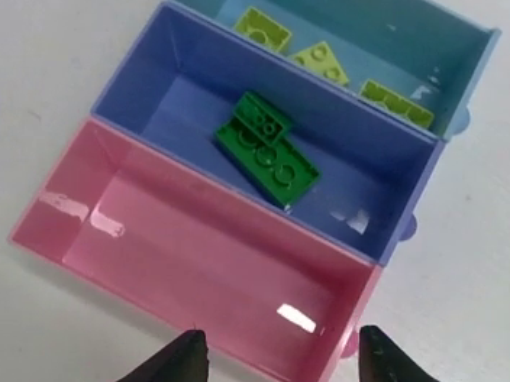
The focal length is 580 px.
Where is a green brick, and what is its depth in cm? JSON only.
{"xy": [278, 168], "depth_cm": 34.5}
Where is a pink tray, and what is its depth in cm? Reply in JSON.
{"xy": [120, 216], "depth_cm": 34.5}
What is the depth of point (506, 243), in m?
0.37
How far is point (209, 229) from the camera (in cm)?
34.9
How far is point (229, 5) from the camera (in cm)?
37.6
